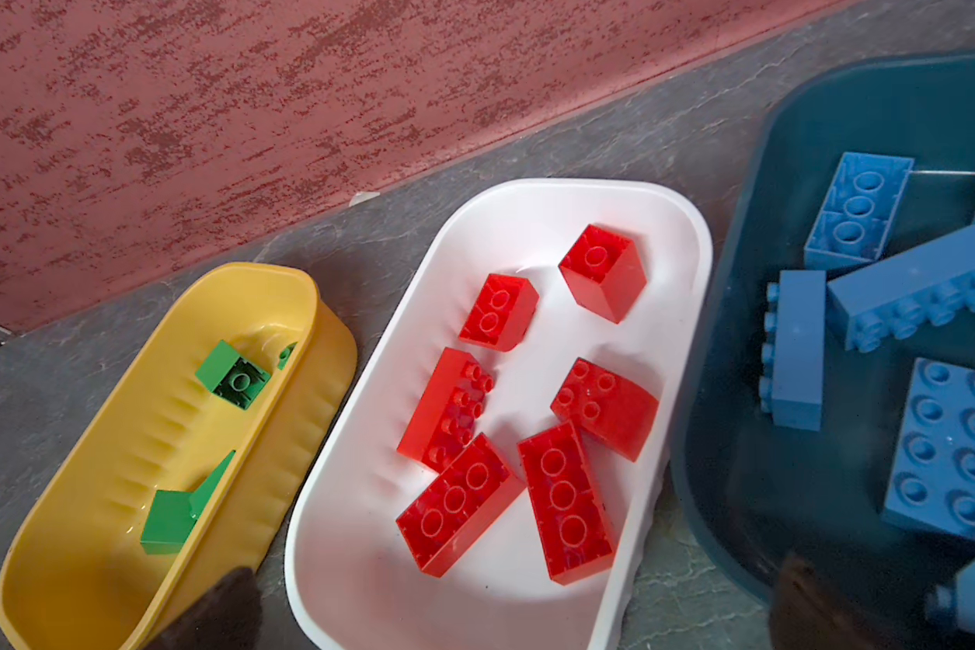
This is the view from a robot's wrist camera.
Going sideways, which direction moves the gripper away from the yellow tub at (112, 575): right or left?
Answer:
right
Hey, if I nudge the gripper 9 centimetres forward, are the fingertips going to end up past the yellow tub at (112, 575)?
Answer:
no
